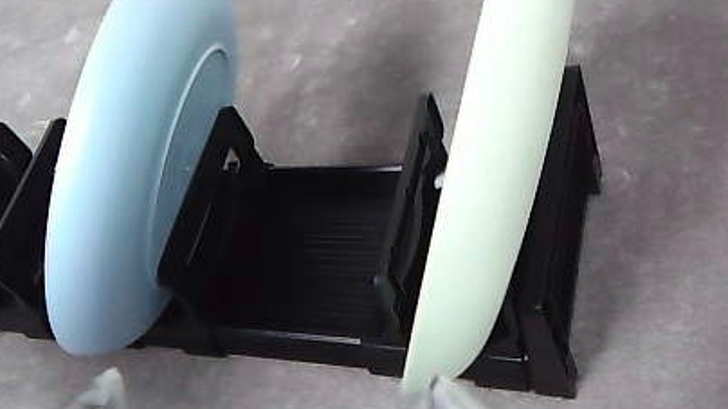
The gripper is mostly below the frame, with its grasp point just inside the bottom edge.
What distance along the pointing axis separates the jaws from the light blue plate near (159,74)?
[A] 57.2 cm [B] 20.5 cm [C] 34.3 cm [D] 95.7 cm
B
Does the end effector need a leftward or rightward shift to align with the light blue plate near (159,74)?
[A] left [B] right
A
